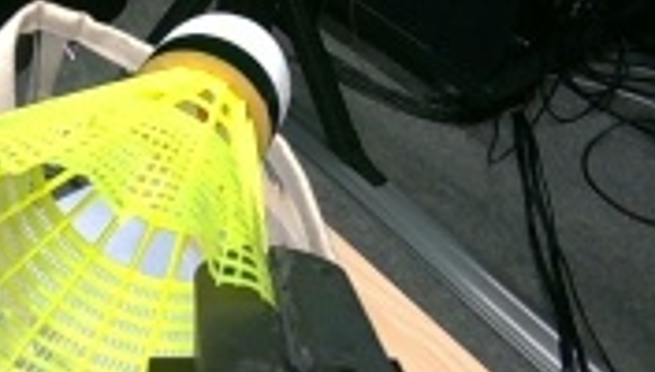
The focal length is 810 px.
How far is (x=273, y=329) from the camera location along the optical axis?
0.09 m

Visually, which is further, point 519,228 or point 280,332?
point 519,228

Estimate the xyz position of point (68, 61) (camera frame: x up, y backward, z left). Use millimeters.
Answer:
(46, -292, 95)

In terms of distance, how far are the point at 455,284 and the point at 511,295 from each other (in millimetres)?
91

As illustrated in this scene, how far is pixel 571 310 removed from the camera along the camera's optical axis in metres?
1.38

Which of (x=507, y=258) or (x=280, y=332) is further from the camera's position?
(x=507, y=258)

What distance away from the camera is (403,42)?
1722 mm

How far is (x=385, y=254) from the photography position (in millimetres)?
1413

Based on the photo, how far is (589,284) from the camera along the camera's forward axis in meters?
1.43

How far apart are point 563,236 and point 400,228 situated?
0.958ft

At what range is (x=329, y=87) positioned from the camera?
152.3 cm

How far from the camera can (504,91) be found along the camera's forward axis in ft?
5.49

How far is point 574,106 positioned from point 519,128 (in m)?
0.17

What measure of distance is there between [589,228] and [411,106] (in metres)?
0.41

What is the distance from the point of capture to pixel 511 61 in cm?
167.9

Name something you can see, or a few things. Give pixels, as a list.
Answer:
- yellow plastic shuttlecock (50, 258)

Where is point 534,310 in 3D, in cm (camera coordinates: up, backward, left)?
(-20.6, -137.5, -33.1)

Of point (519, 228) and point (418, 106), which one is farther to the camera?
point (418, 106)
